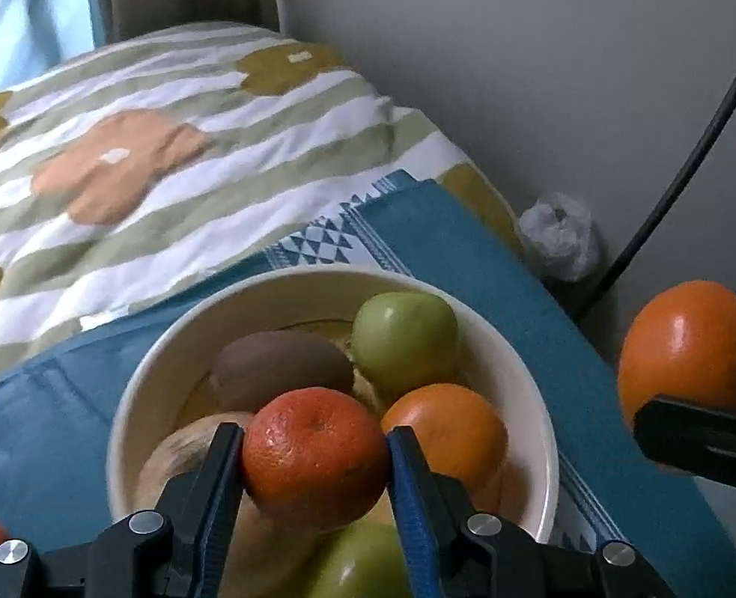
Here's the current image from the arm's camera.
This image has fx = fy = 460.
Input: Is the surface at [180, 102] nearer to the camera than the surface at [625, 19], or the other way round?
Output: the surface at [625, 19]
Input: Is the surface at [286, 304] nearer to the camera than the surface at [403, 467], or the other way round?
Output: the surface at [403, 467]
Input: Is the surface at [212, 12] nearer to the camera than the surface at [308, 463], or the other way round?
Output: the surface at [308, 463]
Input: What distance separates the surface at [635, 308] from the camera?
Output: 0.745m
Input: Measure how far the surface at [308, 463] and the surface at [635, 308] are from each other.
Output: 0.824m
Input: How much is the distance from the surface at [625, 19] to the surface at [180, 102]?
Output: 0.759m
